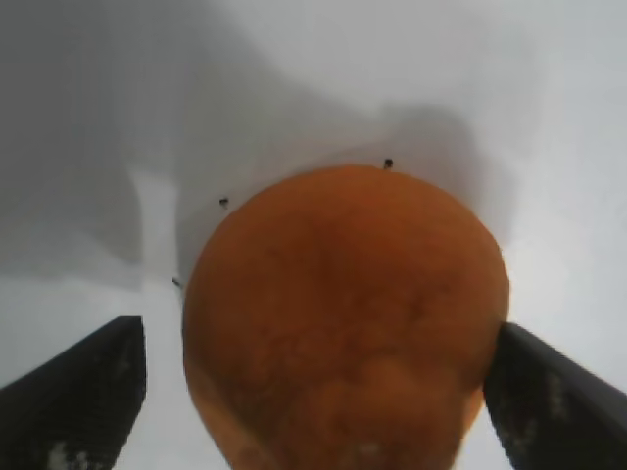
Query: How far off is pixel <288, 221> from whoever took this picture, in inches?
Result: 4.8 in.
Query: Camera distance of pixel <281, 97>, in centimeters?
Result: 14.2 cm.
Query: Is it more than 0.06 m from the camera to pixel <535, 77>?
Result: Yes.
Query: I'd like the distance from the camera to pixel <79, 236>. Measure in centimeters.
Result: 15.7 cm.
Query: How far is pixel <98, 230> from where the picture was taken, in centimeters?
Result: 15.6 cm.
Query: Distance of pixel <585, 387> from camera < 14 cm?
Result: Yes.
